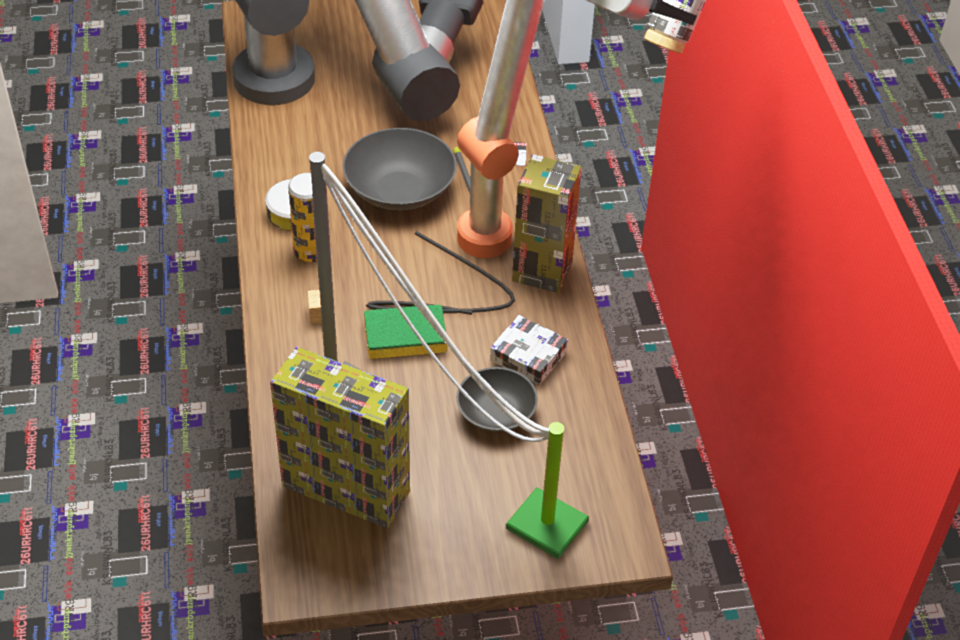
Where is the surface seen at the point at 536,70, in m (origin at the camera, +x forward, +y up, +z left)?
(3.748, 0.604, -0.137)

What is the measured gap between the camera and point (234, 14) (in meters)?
2.681

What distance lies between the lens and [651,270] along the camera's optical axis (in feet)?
10.699

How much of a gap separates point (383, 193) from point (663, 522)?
88.4 cm

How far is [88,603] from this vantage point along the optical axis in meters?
2.700

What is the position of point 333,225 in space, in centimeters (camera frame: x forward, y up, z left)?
(232.9, 14.2, 22.0)

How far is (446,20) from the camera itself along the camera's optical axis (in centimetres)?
245.9

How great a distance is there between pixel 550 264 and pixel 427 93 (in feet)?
1.231

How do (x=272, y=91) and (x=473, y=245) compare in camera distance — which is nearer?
(x=473, y=245)

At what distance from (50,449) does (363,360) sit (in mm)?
1034

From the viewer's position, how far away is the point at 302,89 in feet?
8.259

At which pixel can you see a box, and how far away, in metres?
(545, 223), 2.153 metres

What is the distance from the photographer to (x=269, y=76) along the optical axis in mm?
2504

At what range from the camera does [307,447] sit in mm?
1906

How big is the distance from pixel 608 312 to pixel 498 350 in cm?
110.6

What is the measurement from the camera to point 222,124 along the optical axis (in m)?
3.582

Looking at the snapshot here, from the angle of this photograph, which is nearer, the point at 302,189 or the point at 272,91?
the point at 302,189

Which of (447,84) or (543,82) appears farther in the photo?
(543,82)
